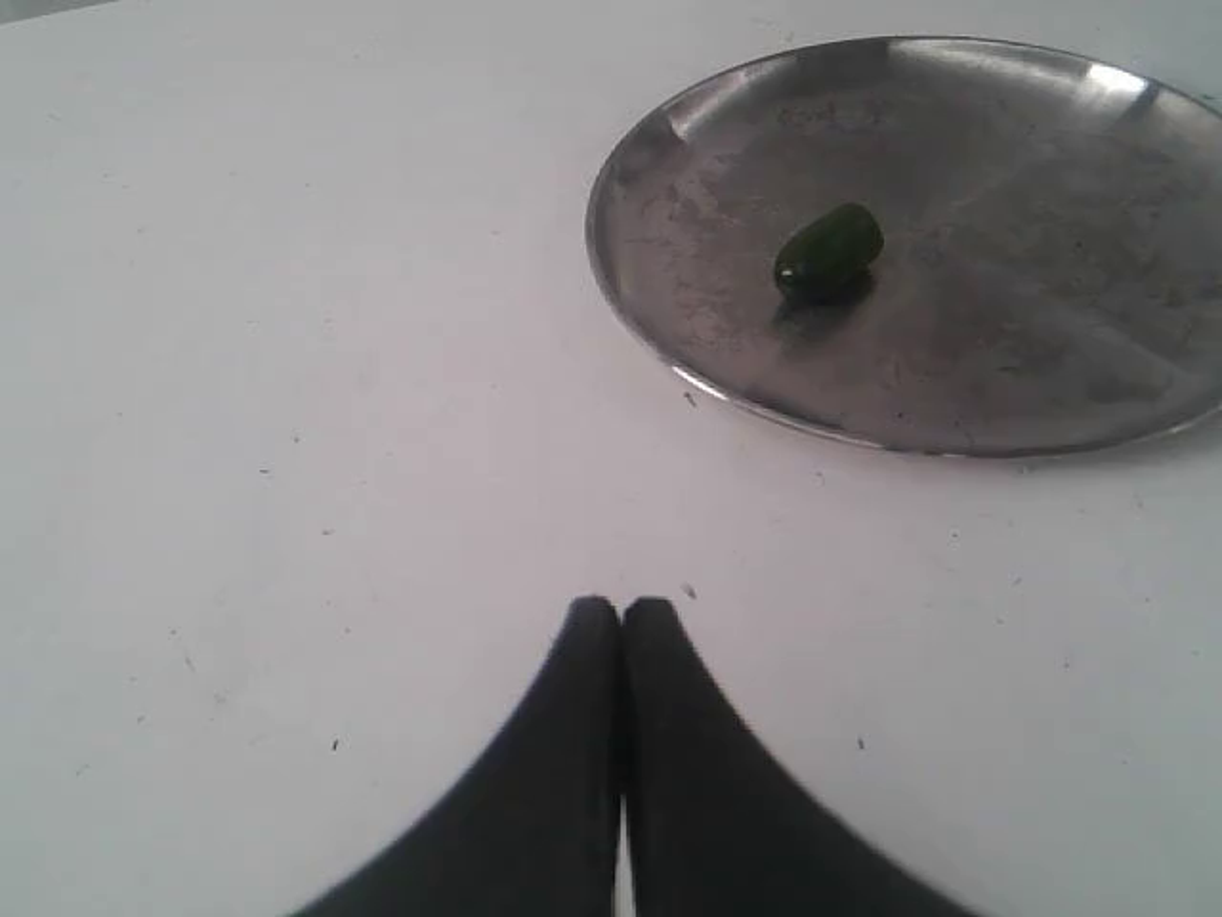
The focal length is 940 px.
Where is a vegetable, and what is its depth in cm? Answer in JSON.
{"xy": [837, 247], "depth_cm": 32.3}
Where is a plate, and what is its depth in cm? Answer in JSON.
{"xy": [1037, 310], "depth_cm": 31.7}
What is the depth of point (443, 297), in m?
0.351
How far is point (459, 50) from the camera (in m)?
0.516
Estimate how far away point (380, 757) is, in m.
0.223
